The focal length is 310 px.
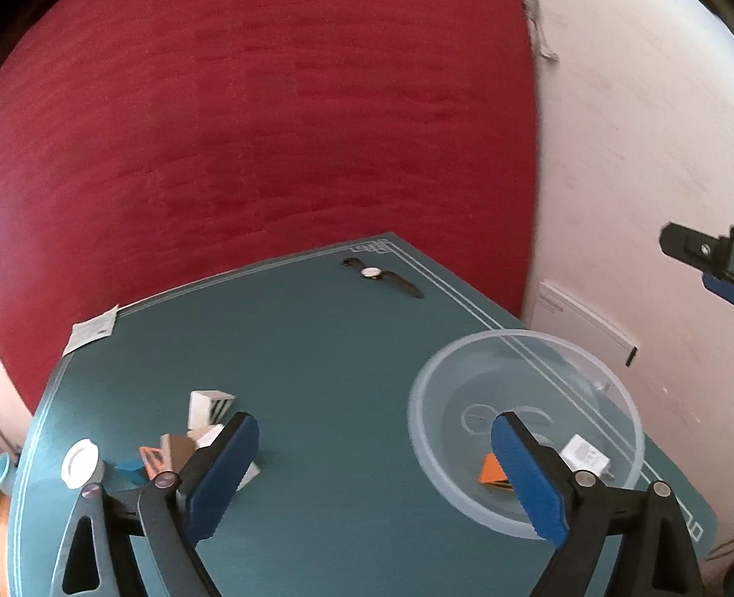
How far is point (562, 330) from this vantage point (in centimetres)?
82.2

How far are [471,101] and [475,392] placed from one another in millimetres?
673

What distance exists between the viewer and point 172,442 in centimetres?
20.1

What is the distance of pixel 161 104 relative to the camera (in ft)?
1.307

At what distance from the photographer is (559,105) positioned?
2.012ft

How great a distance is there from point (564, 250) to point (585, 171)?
0.252 m

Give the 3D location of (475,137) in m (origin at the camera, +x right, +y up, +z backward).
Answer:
(0.261, 0.401, -0.649)

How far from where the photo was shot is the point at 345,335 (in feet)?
1.234

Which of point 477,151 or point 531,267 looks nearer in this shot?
point 477,151

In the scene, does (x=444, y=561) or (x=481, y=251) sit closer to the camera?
(x=444, y=561)

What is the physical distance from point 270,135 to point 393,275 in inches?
14.26

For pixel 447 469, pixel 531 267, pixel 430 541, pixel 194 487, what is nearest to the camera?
pixel 194 487

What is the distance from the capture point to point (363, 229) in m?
0.664

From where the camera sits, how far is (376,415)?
0.268 meters

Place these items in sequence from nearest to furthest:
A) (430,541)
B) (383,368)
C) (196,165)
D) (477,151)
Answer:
(430,541) → (383,368) → (196,165) → (477,151)

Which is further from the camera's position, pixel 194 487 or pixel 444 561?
pixel 444 561

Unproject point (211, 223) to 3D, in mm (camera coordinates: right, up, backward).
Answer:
(-308, 153, -545)

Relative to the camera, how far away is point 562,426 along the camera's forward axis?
0.229 meters

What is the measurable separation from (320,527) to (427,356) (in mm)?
212

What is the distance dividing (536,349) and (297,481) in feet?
0.904

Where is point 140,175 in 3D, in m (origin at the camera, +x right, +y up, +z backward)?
(-0.438, 0.251, -0.442)

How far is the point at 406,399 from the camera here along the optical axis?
28.2 cm

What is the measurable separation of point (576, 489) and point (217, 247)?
64.4 centimetres
